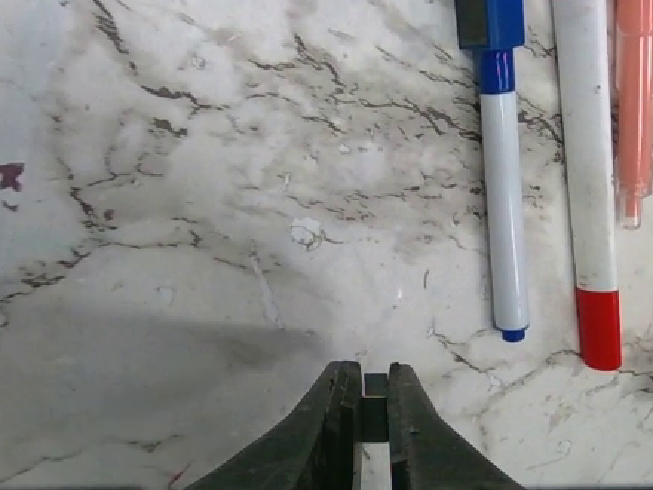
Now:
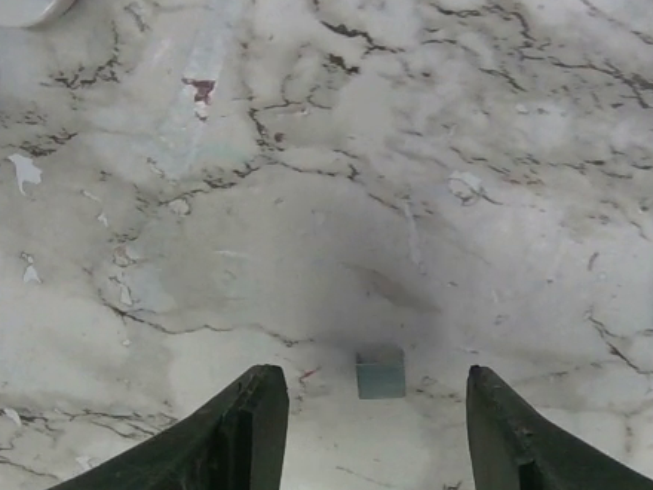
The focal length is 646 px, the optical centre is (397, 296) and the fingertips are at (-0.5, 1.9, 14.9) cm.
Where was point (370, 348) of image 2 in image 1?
[239, 424]
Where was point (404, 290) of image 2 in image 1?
[265, 351]
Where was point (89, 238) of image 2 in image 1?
out of view
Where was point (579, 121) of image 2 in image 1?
[393, 153]
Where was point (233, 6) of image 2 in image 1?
[37, 77]
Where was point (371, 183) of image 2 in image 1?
[216, 246]
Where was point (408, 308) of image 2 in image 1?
[272, 368]
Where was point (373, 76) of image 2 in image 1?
[203, 136]
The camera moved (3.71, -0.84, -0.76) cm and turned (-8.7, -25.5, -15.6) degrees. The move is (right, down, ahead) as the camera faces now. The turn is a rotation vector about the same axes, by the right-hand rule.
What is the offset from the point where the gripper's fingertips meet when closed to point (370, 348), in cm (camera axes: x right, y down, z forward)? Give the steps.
Match in image 1: (239, 424)
Lens distortion: small
Without the rotation = (239, 424) rotated by (8.7, 25.5, 15.6) degrees = (514, 316)
Disparity in x = 514 - 370 = 144 px
Pixels from centre = 514 - 397 = 117 px
Depth = (focal length * move right - pixels from centre * move ahead) / disparity = (646 * 3.71 - 117 * (-0.76)) / 144 = (2396.66 - (-88.92)) / 144 = 2485.58 / 144 = 17.3 cm
Right of the camera = (x - centre x) * depth / focal length = (370 - 397) * 17.3 / 646 = -0.7 cm
Down from the camera = (y - centre y) * depth / focal length = (348 - 296) * 17.3 / 646 = 1.4 cm
From the fingertips = (right, down, depth) - fingertips = (-0.7, 1.4, 17.3) - (-0.5, 1.9, 14.9) = (-0.2, -0.5, 2.4) cm
Between the fingers? no
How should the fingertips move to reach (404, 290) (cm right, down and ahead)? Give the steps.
Match in image 1: (265, 351)
Lens distortion: small
Without the rotation = (265, 351) rotated by (8.7, 25.5, 15.6) degrees = (558, 254)
Disparity in x = 558 - 404 = 154 px
Pixels from centre = 558 - 397 = 161 px
Depth = (focal length * move right - pixels from centre * move ahead) / disparity = (646 * 3.71 - 161 * (-0.76)) / 154 = (2396.66 - (-122.36)) / 154 = 2519.02 / 154 = 16.4 cm
Right of the camera = (x - centre x) * depth / focal length = (404 - 397) * 16.4 / 646 = 0.2 cm
Down from the camera = (y - centre y) * depth / focal length = (290 - 296) * 16.4 / 646 = -0.2 cm
From the fingertips = (right, down, depth) - fingertips = (0.2, -0.2, 16.4) - (-0.5, 1.9, 14.9) = (0.7, -2.1, 1.5) cm
Between the fingers? no
